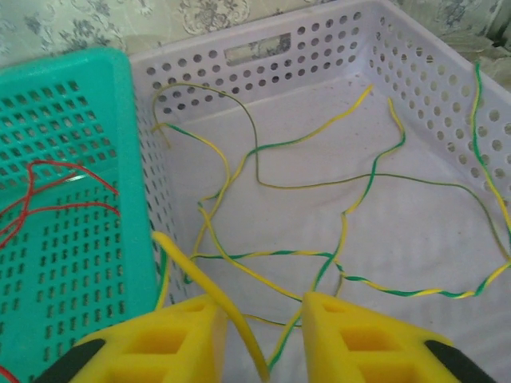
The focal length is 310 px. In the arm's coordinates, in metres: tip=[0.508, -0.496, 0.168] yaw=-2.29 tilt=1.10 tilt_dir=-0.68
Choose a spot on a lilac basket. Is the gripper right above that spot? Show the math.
Lilac basket: pixel (335, 41)
Spot straight below the gripper: (278, 373)
Error right in the image ≈ 0.070 m
Error up in the image ≈ 0.289 m
Image right, in the arm's axes = (cos(yaw), sin(yaw)) = (cos(-2.29), sin(-2.29)) = (-0.659, -0.752)
Image up, in the arm's axes = (-sin(yaw), cos(yaw)) = (0.752, -0.659)
Move = error right × image right + error up × image up = 0.070 × (-0.659, -0.752) + 0.289 × (0.752, -0.659) = (0.171, -0.243) m
Goal = tip + move = (0.508, -0.496) + (0.171, -0.243) = (0.679, -0.739) m
Length of the move = √(0.171² + (-0.243)²) = 0.297 m
Lined up (within 0.02 m)? 0.297 ≥ 0.02, so no
